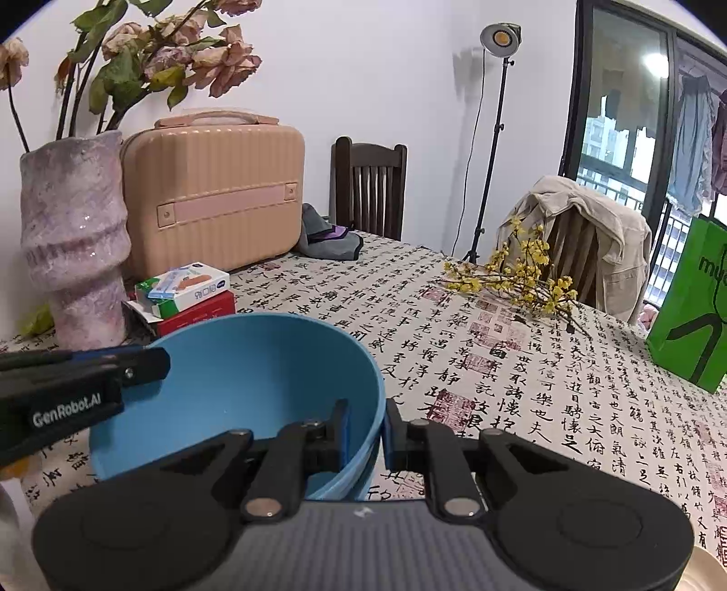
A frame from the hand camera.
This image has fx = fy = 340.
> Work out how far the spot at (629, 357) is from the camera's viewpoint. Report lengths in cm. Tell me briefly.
That's 46.0 centimetres.
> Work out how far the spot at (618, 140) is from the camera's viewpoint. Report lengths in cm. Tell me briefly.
That's 142.3 centimetres.
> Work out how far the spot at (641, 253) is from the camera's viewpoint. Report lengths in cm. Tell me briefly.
That's 94.4 centimetres.
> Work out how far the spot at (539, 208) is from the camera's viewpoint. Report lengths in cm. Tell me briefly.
That's 110.3 centimetres.
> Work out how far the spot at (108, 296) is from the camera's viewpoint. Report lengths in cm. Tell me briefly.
That's 31.1 centimetres.
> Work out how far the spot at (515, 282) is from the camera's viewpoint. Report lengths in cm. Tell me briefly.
That's 56.4 centimetres.
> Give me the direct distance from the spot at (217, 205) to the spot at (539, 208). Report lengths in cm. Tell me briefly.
approx 113.3 centimetres
